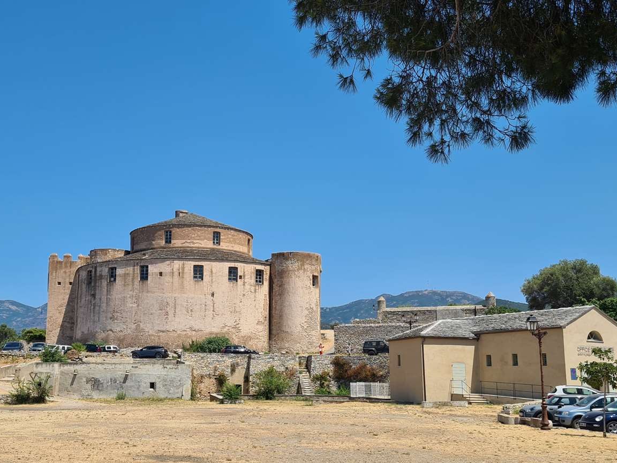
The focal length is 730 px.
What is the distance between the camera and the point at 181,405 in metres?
33.1

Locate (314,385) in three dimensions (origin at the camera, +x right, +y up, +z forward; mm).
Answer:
(316, -9816, 46735)

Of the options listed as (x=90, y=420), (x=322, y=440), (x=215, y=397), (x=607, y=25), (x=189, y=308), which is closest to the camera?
(x=607, y=25)

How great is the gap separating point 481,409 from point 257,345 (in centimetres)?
2726

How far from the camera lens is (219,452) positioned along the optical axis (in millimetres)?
15655

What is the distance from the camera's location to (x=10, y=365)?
4127 centimetres

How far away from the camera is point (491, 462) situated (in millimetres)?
15225

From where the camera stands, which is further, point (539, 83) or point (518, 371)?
point (518, 371)

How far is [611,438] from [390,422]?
22.2 ft

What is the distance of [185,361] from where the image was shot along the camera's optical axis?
147ft

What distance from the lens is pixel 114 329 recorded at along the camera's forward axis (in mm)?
55195

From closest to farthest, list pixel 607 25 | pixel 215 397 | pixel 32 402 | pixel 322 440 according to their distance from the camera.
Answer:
pixel 607 25, pixel 322 440, pixel 32 402, pixel 215 397

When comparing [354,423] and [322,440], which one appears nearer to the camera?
[322,440]

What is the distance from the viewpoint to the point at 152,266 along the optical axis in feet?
183

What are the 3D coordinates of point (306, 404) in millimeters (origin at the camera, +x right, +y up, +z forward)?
(-121, -8382, 35427)

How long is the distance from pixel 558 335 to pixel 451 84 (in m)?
22.8

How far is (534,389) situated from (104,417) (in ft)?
65.0

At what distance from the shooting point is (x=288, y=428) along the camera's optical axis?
2165cm

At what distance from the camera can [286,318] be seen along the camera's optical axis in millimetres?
58194

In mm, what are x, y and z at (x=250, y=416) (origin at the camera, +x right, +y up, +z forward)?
(-2107, -6724, 26461)

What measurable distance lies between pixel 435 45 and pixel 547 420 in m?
14.8

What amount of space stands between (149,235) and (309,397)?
2615cm

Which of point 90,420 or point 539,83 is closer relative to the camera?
point 539,83
